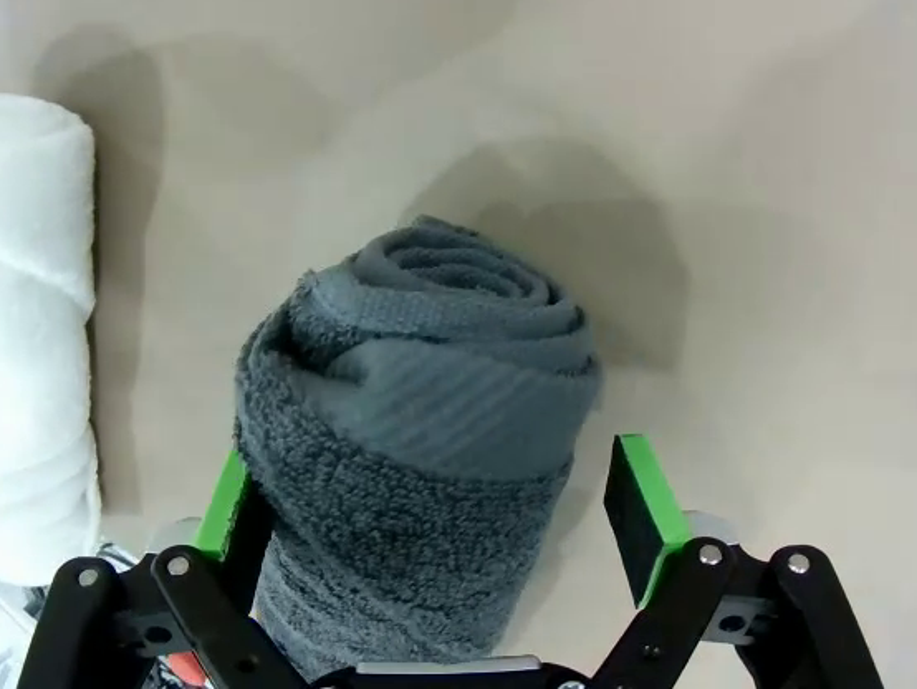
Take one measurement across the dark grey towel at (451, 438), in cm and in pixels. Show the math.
True span ≈ 6.6 cm
Opposite edges: (246, 463), (581, 423)
Span in pixels = √((581 - 246)² + (463 - 423)²) = 337 px
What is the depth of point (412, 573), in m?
0.106
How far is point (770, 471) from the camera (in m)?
0.158
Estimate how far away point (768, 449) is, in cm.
15.7
